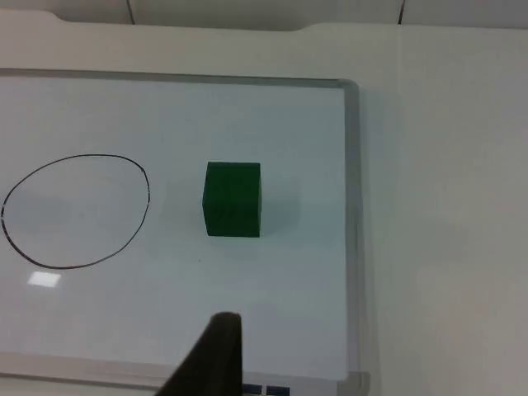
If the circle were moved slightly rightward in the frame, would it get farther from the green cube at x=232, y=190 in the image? no
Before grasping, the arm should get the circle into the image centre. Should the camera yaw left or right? left
